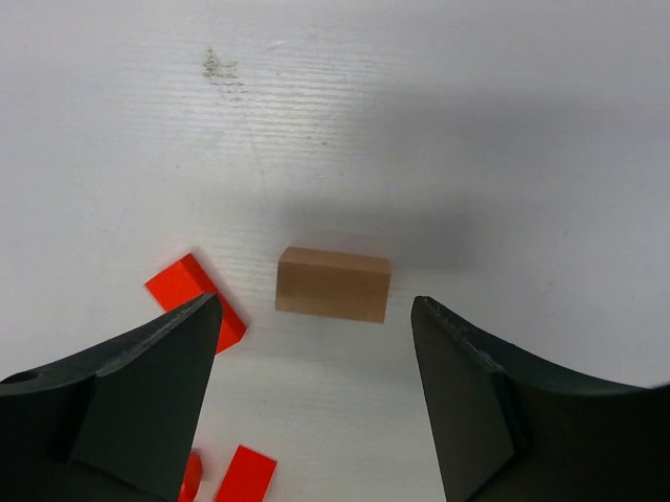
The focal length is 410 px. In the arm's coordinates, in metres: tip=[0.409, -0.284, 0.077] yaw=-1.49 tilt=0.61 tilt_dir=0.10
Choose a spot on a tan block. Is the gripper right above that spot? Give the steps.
Tan block: pixel (319, 282)
Going straight down, the gripper lands at: (319, 279)
Gap right in the image ≈ 0.001 m
Gap up in the image ≈ -0.002 m
Image right, in the arm's axes = (cos(yaw), sin(yaw)) = (cos(-1.49), sin(-1.49)) = (0.081, -0.997)
Image up, in the arm's axes = (-sin(yaw), cos(yaw)) = (0.997, 0.081)
Move = gap right * image right + gap up * image up = 0.001 * (0.081, -0.997) + (-0.002) * (0.997, 0.081) = (-0.002, -0.001) m
Target = tip + move = (0.409, -0.284) + (-0.002, -0.001) = (0.407, -0.285) m
Distance to move = sqrt((-0.002)^2 + (-0.001)^2) = 0.002 m
Lined up (within 0.02 m)? 0.002 < 0.02, so yes
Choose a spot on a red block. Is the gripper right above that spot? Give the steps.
Red block: pixel (182, 281)
Going straight down, the gripper lands at: (319, 279)
Gap right in the image ≈ -0.066 m
Gap up in the image ≈ -0.008 m
Image right, in the arm's axes = (cos(yaw), sin(yaw)) = (cos(-1.49), sin(-1.49)) = (0.081, -0.997)
Image up, in the arm's axes = (-sin(yaw), cos(yaw)) = (0.997, 0.081)
Move = gap right * image right + gap up * image up = -0.066 * (0.081, -0.997) + (-0.008) * (0.997, 0.081) = (-0.013, 0.065) m
Target = tip + move = (0.409, -0.284) + (-0.013, 0.065) = (0.396, -0.219) m
Distance to move = sqrt((-0.013)^2 + 0.065^2) = 0.066 m
Lined up (within 0.02 m)? 0.066 >= 0.02, so no
